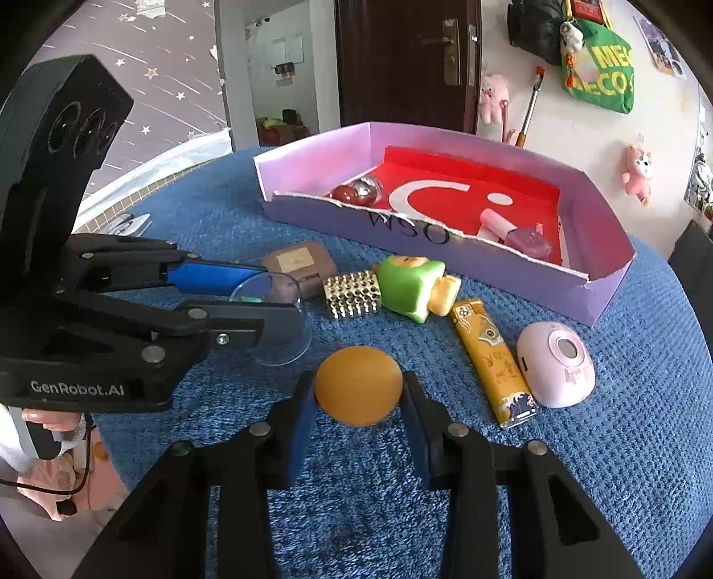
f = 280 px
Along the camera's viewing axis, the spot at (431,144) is 31.8 centimetres out.
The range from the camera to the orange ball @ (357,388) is 11.2 centimetres.
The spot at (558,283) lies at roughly 14.1 centimetres from the camera.
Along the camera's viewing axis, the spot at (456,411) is 12.0 centimetres out.
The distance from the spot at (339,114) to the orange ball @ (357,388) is 157.4 centimetres.
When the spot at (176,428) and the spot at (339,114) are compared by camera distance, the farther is the spot at (339,114).
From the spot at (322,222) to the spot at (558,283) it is 18.7 centimetres.
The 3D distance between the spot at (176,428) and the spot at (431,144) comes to 40.9 centimetres.
